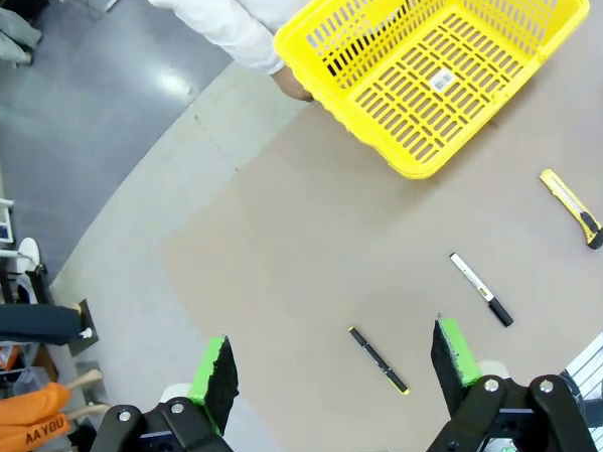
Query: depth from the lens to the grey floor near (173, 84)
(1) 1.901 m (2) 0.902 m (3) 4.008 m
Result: 1
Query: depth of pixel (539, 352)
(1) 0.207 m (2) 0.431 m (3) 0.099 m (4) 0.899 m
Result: 2
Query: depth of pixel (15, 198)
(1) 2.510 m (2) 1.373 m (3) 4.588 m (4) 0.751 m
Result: 1
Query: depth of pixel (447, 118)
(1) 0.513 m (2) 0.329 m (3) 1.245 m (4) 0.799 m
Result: 1
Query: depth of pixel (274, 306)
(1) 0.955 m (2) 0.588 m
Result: 2
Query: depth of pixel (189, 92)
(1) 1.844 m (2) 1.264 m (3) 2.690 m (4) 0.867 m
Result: 1
